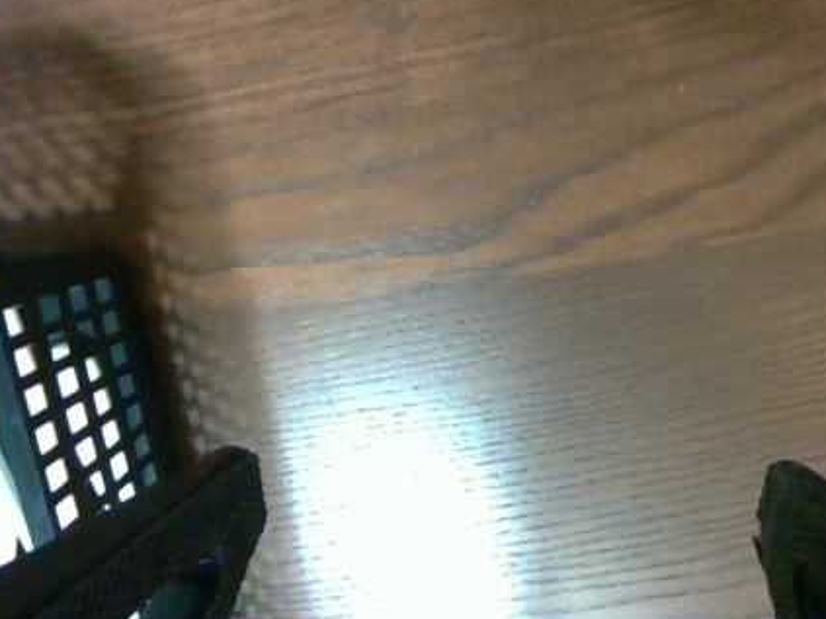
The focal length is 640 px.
How far do I need to slide sideways to line up with the black basket at (53, 332), in mm? Format: JSON Positive means right.
=> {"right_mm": -143}
